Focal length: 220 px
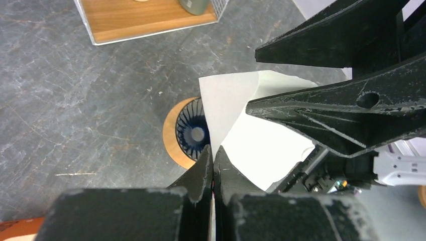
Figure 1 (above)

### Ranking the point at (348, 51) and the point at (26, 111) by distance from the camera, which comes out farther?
the point at (26, 111)

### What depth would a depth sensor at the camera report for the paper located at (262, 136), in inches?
approx. 6.5 inches

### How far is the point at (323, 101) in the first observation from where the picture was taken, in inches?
approx. 4.7 inches

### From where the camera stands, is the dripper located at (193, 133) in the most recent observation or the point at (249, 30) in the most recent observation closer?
the dripper located at (193, 133) in the most recent observation

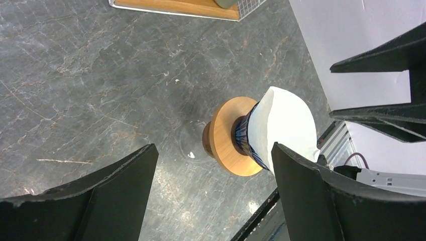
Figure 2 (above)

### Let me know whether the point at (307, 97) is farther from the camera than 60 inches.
no

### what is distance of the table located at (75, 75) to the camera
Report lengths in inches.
approx. 13.1 inches

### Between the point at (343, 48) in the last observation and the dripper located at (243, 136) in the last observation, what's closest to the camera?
the dripper located at (243, 136) in the last observation

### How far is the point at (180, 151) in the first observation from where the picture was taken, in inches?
approx. 13.2 inches

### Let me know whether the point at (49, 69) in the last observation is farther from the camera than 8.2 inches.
yes

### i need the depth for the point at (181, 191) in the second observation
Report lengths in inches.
approx. 16.3 inches

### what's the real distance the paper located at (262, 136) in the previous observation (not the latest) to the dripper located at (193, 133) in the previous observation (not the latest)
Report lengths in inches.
approx. 8.6 inches

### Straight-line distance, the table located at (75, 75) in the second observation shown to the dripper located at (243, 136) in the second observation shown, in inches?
approx. 10.8 inches

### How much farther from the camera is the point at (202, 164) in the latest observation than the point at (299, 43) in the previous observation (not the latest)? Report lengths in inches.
11.4 inches

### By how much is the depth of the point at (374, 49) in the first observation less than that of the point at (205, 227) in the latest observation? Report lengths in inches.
11.2 inches

